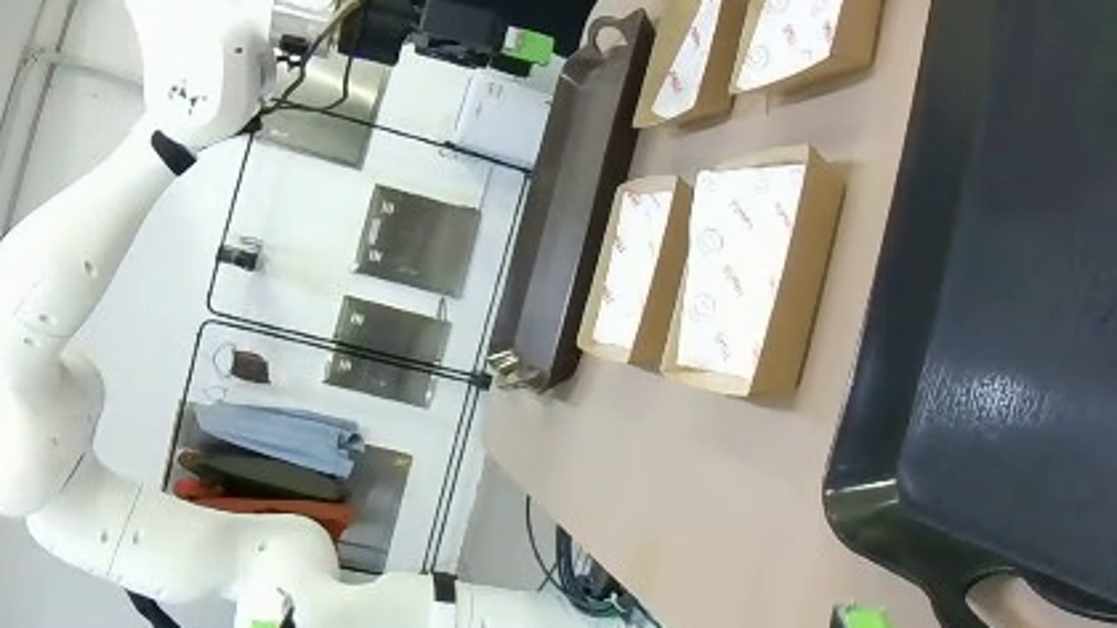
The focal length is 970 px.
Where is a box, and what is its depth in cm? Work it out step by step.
Position in the image: (767, 208)
Edge pixels: (722, 393), (778, 149)
Apparent size = √((778 − 722)² + (393 − 149)²) = 250 px
True size ≈ 14.7 cm
Depth = focal length × true size / apparent size = 970 × 14.7 / 250 = 57.0 cm
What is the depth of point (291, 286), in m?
4.037
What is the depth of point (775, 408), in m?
0.527
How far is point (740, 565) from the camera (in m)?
0.522
